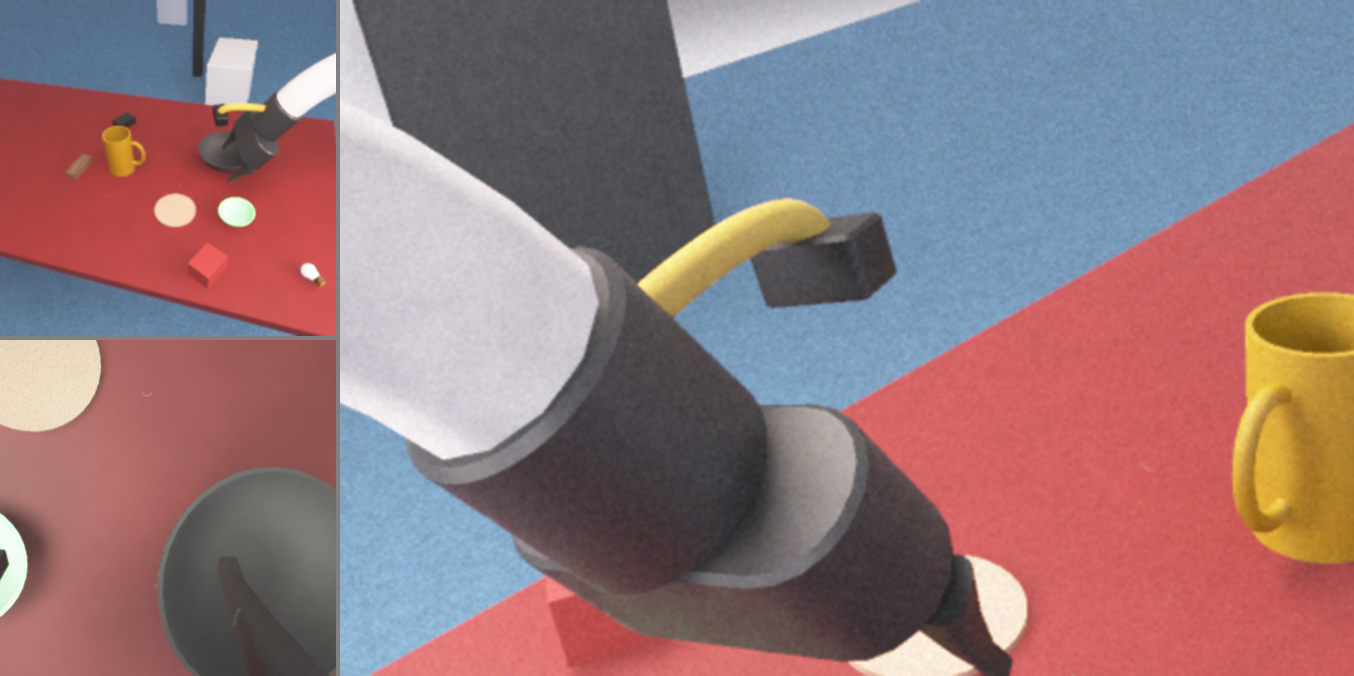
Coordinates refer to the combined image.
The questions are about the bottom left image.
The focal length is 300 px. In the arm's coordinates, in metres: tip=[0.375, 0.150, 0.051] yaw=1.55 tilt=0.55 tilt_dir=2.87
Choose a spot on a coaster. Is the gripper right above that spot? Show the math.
Coaster: at (29, 380)
Spot straight below the gripper: (104, 537)
Gap right in the image ≈ -0.055 m
Gap up in the image ≈ 0.108 m
Image right, in the arm's axes = (cos(yaw), sin(yaw)) = (cos(1.55), sin(1.55)) = (0.021, 1.000)
Image up, in the arm's axes = (-sin(yaw), cos(yaw)) = (-1.000, 0.021)
Move = gap right · image right + gap up · image up = -0.055 · (0.021, 1.000) + 0.108 · (-1.000, 0.021) = (-0.109, -0.053) m
Goal = tip + move = (0.375, 0.150) + (-0.109, -0.053) = (0.266, 0.097) m
Distance to move = √((-0.109)² + (-0.053)²) = 0.121 m
Lined up (within 0.02 m)? 0.121 ≥ 0.02, so no
